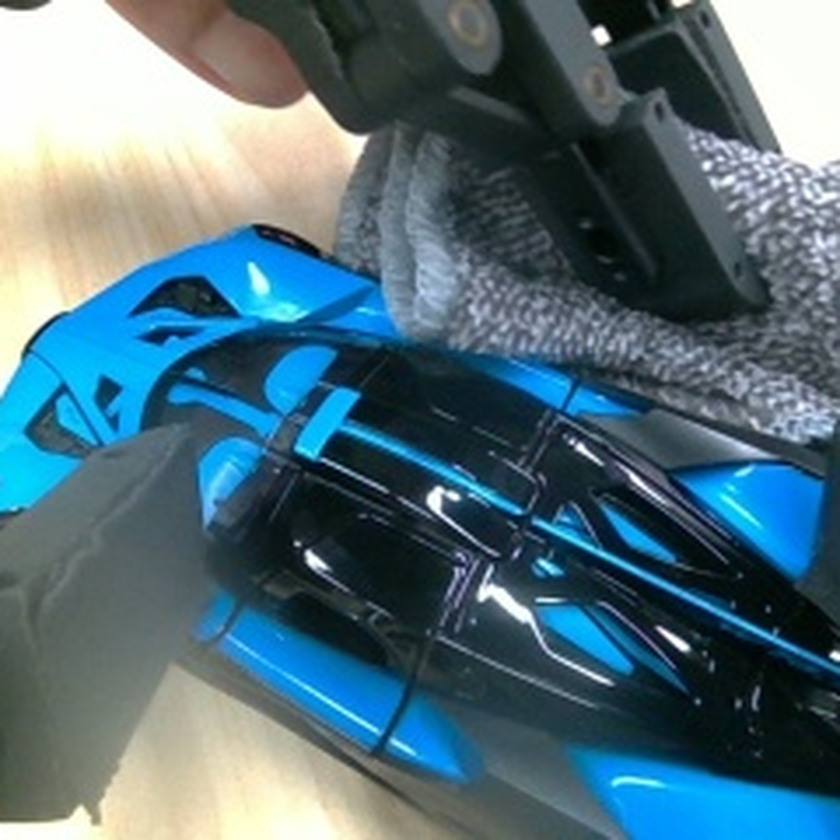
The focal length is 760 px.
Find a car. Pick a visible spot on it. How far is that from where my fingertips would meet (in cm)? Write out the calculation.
Where the fingertips would meet: pixel (500, 463), depth ≈ 11.2 cm
Car: pixel (505, 561), depth ≈ 9.1 cm
Forward = object depth - fingertip depth = 9.1 - 11.2 = -2.1 cm
Right of the fingertips ≈ -0.1 cm
Down from the fingertips ≈ 1.1 cm
Straight-line distance = √(forward² + right² + down²) = √((-2.1)² + (-0.1)² + 1.1²) = 2.4 cm
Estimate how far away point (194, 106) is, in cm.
18.6
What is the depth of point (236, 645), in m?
0.092
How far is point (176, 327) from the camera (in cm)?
11.6
